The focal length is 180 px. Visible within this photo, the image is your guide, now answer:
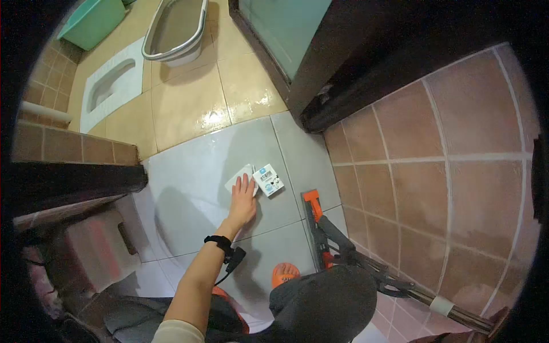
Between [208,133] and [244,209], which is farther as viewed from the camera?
[208,133]

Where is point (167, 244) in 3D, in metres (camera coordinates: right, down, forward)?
(-0.415, 0.243, 0.532)

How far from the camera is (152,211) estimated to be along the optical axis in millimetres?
526

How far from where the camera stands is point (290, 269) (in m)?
0.579

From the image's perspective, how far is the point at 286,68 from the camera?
17.46 inches

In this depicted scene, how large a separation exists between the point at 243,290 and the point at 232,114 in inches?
26.08

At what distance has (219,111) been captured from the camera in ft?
1.833

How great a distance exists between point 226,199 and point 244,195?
82 mm

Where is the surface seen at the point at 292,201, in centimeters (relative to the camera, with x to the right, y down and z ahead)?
(4.9, 7.5, 59.6)

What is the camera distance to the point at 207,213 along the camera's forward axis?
1.846 feet

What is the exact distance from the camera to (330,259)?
539 mm

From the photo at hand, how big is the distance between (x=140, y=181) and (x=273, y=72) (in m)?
0.632

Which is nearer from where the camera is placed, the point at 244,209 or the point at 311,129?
the point at 244,209

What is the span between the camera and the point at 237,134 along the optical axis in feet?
1.855

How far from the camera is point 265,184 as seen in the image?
538 mm

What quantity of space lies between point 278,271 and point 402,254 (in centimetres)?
42.0

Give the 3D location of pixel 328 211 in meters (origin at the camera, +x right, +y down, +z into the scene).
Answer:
(0.193, 0.124, 0.656)

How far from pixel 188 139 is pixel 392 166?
613 mm

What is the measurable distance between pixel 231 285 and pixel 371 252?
52.2cm

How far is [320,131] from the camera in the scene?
0.558 metres
